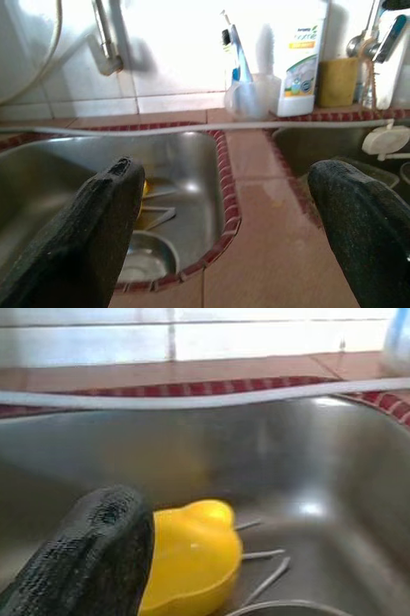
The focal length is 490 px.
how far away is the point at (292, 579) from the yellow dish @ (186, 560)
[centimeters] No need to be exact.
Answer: 10 cm
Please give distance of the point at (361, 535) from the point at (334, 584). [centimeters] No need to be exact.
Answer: 6 cm
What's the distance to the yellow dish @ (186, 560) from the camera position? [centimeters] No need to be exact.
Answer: 43 cm
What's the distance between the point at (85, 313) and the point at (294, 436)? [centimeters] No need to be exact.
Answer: 22 cm
